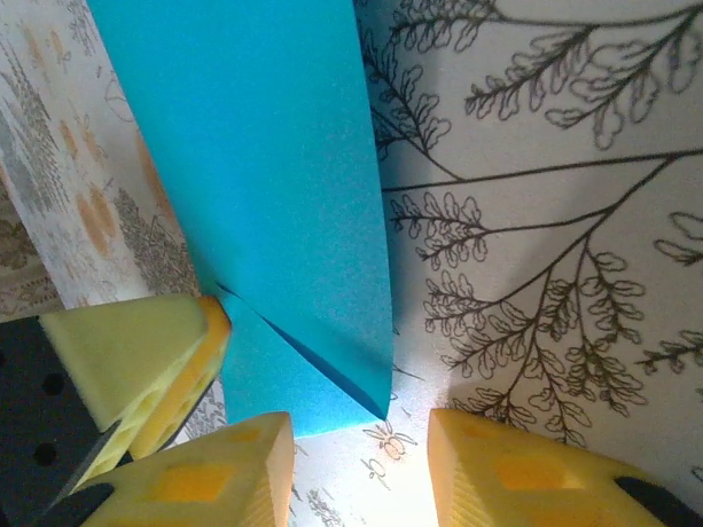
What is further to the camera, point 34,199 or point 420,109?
point 34,199

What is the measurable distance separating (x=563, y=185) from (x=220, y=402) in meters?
0.190

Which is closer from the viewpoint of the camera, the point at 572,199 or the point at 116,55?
the point at 572,199

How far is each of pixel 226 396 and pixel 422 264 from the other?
124mm

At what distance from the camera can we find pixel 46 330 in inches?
4.52

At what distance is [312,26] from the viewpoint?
73mm

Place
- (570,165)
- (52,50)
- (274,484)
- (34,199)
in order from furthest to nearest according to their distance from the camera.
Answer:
(34,199), (52,50), (274,484), (570,165)

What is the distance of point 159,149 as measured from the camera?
0.134m

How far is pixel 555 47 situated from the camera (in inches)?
2.00

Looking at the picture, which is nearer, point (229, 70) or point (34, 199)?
point (229, 70)

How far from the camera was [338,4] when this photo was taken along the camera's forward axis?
2.66 inches

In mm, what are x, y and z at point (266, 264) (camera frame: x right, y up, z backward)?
(-22, 0, -115)

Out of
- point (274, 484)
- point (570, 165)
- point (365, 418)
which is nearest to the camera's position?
point (570, 165)

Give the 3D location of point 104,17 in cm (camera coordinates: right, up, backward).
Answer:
(-6.8, 6.7, -12.2)

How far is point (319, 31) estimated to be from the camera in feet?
0.237

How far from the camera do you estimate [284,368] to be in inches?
5.19

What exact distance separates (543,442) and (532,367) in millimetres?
14

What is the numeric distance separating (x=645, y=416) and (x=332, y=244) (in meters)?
0.060

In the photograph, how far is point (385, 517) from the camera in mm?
129

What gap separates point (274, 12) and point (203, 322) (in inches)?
3.58

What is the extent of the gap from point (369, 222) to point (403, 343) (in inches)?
1.06

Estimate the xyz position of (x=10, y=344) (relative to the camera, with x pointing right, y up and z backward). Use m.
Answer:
(-0.087, -0.021, -0.114)

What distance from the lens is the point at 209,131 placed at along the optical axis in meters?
0.107
